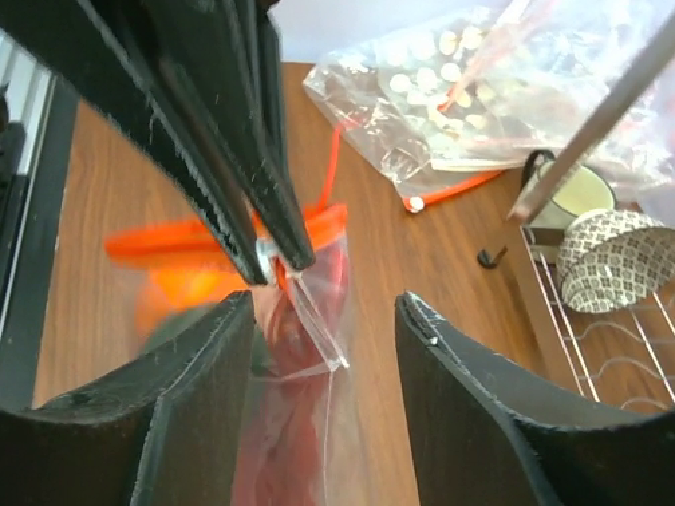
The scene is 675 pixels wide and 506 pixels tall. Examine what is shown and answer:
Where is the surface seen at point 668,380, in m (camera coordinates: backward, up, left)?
(-0.504, -0.121, -0.314)

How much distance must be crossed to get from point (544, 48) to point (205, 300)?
54.1cm

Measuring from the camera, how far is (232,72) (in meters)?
0.113

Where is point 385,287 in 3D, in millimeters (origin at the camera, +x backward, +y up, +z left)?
(-537, -34, -48)

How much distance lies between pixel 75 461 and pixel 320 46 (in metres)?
0.767

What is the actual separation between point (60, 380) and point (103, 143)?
0.272 m

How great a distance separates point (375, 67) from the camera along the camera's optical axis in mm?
715

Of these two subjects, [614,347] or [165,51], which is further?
[614,347]

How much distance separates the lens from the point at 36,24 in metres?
0.098

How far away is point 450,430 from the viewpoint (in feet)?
0.274

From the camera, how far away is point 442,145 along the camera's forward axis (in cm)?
65.5

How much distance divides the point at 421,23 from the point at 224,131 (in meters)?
0.704

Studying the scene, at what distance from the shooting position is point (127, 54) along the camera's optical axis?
0.108m

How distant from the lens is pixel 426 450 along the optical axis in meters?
0.102

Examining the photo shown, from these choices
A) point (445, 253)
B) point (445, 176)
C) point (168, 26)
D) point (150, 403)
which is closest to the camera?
point (150, 403)

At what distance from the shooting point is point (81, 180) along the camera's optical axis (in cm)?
53.4

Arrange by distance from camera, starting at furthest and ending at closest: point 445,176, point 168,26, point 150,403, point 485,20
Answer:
point 485,20 → point 445,176 → point 168,26 → point 150,403

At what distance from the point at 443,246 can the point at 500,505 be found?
1.747 ft

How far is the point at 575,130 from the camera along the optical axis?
0.615 m

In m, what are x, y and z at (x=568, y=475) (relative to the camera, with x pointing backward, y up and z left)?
(-0.050, -0.021, -0.022)

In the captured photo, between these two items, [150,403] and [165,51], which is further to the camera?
[165,51]

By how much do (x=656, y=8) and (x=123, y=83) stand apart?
0.706 metres

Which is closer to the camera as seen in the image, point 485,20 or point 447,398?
point 447,398
